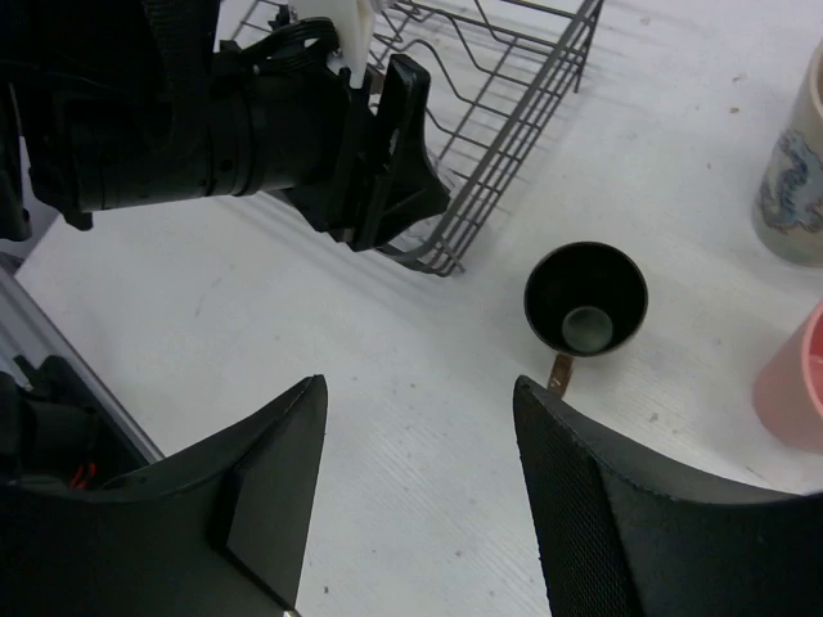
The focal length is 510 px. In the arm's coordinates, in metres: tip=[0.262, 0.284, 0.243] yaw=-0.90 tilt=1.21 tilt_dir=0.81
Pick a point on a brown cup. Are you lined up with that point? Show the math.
Brown cup: pixel (585, 300)
Going straight down, the gripper lands at: (530, 435)
Offset right in the picture ≈ 0.045 m
Offset up in the picture ≈ 0.089 m
Picture right, in the arm's axes = (cos(yaw), sin(yaw)) = (cos(-0.90), sin(-0.90)) = (0.622, -0.783)
Picture up, in the arm's axes = (-sin(yaw), cos(yaw)) = (0.783, 0.622)
Move = offset right × picture right + offset up × picture up = 0.045 × (0.622, -0.783) + 0.089 × (0.783, 0.622) = (0.098, 0.020) m
Target = tip + move = (0.262, 0.284) + (0.098, 0.020) = (0.360, 0.304) m
Length of the move = √(0.098² + 0.020²) = 0.100 m
Lined up (within 0.02 m)? 0.100 ≥ 0.02, so no
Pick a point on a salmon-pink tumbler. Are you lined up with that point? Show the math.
Salmon-pink tumbler: pixel (800, 387)
Going straight down, the gripper lands at: (530, 435)
Offset right in the picture ≈ 0.130 m
Offset up in the picture ≈ 0.008 m
Picture right, in the arm's axes = (cos(yaw), sin(yaw)) = (cos(-0.90), sin(-0.90)) = (0.622, -0.783)
Picture up, in the arm's axes = (-sin(yaw), cos(yaw)) = (0.783, 0.622)
Move = offset right × picture right + offset up × picture up = 0.130 × (0.622, -0.783) + 0.008 × (0.783, 0.622) = (0.087, -0.097) m
Target = tip + move = (0.262, 0.284) + (0.087, -0.097) = (0.349, 0.187) m
Length of the move = √(0.087² + (-0.097)²) = 0.130 m
Lined up (within 0.02 m)? 0.130 ≥ 0.02, so no
